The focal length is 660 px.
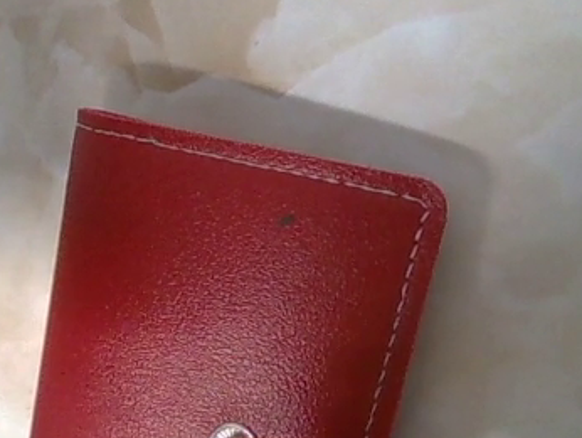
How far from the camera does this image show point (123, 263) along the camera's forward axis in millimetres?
124

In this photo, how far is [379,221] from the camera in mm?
105

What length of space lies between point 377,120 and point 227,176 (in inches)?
1.08

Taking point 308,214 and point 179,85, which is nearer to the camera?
point 308,214

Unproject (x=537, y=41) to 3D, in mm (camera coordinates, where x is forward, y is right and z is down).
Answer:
(104, 37, -27)

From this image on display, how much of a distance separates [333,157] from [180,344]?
44mm

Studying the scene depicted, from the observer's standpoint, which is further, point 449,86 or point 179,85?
point 179,85

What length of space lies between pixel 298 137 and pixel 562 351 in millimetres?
57

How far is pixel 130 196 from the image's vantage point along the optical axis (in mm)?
123

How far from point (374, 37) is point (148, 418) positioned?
8.0 cm

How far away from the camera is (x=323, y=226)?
10.8cm

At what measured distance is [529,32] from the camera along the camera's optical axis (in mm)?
105

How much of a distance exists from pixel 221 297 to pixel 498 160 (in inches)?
2.00

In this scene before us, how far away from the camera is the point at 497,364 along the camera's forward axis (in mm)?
108

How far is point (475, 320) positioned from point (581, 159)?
2.9 cm

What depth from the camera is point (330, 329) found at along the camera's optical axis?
0.354 feet

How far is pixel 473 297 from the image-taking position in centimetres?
11.0

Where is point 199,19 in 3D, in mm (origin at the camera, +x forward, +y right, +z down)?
(134, -19, -40)

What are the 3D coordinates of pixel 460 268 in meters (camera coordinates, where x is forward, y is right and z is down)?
(0.111, 0.027, 0.008)

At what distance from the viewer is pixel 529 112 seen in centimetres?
10.5
